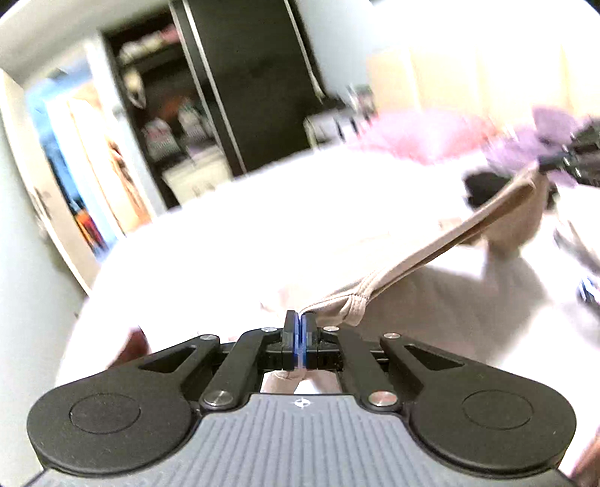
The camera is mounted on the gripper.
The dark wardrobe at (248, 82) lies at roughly 2.1 m from the camera.
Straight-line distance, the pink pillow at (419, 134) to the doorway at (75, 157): 3.7 m.
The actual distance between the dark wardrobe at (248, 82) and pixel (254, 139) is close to 0.5 m.
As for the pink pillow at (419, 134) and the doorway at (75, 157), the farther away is the doorway.
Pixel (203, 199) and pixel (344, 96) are 1.6 m apart.
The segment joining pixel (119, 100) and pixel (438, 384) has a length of 2.6 m.
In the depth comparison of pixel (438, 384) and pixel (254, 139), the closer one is pixel (438, 384).
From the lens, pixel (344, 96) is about 2.2 m away.
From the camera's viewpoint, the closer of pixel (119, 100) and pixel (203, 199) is pixel (203, 199).
